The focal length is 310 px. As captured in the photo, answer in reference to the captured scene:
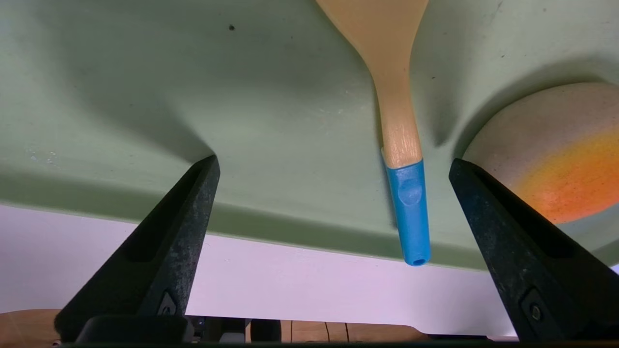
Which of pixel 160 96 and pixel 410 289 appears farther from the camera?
pixel 410 289

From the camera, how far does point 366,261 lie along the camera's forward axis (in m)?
0.193

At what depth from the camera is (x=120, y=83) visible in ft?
0.312

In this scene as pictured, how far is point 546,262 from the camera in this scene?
72 mm

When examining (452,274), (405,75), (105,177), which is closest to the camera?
(405,75)

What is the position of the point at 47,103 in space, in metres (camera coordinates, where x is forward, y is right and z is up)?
(0.097, -0.082, 0.023)

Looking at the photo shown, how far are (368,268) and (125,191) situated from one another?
14.6 centimetres

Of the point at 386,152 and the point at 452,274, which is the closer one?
the point at 386,152

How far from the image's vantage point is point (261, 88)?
0.099 m

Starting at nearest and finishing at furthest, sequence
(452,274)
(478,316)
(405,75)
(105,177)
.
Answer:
1. (405,75)
2. (105,177)
3. (452,274)
4. (478,316)

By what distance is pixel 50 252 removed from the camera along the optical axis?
15.2 centimetres

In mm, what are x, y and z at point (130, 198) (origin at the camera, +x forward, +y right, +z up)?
(128, -73, -9)

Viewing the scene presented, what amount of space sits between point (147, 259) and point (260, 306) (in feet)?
0.549

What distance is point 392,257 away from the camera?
0.601 feet

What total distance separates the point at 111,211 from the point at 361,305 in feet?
0.626

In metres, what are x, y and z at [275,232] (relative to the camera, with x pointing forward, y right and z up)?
(0.151, -0.016, -0.027)

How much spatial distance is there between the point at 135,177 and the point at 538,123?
15.0 cm

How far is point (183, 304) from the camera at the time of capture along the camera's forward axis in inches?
3.37

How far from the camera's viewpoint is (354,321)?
0.271m

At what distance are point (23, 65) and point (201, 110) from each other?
4.9 cm

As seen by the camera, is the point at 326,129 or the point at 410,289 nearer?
the point at 326,129

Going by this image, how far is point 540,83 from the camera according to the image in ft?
0.359

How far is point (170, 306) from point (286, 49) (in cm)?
7.6
